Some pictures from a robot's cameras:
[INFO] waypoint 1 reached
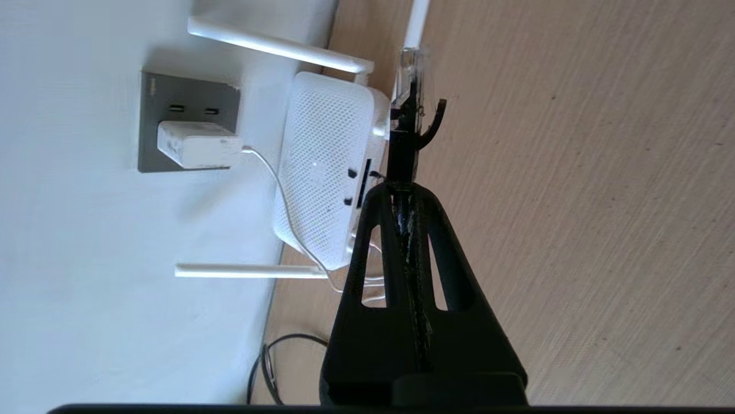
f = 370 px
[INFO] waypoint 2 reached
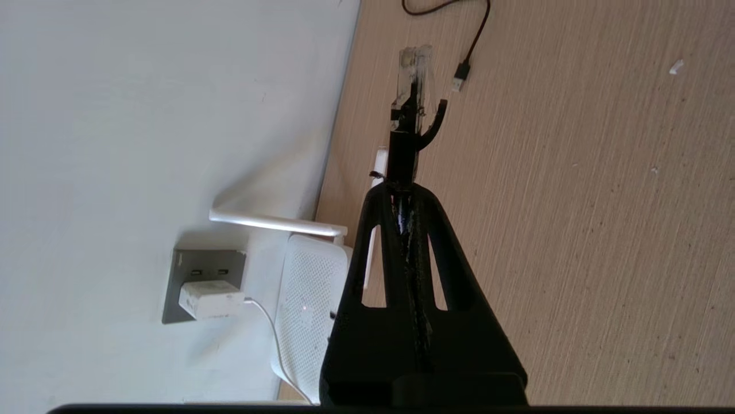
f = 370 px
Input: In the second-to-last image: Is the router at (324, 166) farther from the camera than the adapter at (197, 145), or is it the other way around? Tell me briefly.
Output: The router is more distant.
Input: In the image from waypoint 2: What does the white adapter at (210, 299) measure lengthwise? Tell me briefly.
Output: Looks like 7.0 centimeters.
